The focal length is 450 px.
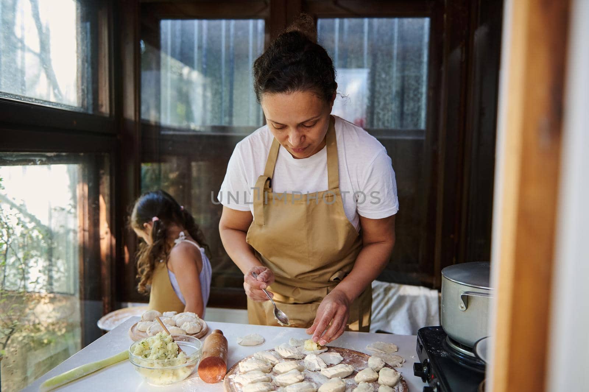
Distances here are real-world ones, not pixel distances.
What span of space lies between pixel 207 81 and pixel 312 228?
177cm

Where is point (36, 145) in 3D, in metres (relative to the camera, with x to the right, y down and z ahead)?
(-1.31, -0.26, 2.30)

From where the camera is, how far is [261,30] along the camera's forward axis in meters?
2.99

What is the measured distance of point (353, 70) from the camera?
9.81ft

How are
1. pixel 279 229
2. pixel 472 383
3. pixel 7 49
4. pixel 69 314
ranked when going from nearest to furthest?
pixel 472 383 → pixel 279 229 → pixel 7 49 → pixel 69 314

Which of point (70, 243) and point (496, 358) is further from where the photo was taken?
point (70, 243)

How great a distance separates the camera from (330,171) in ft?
5.70

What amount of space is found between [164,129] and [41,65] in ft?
2.87

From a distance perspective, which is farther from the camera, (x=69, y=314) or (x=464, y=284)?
(x=69, y=314)

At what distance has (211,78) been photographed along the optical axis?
3088 mm

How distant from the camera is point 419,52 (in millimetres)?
2924

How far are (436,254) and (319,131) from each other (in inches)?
70.3

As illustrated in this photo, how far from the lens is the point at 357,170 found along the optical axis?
5.67ft

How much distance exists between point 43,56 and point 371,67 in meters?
1.93

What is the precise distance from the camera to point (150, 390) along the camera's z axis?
1.21m

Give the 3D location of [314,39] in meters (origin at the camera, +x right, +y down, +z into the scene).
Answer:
(0.08, -0.60, 1.74)

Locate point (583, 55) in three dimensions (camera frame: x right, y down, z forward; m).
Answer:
(0.26, -0.13, 0.41)

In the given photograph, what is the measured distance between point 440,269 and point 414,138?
0.87 metres

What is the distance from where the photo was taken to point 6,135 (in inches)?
82.4

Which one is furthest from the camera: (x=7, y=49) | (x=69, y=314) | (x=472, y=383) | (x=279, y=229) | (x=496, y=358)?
(x=69, y=314)

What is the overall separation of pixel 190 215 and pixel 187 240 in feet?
2.01

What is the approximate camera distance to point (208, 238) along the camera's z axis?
3176 millimetres

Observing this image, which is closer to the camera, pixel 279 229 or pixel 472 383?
pixel 472 383
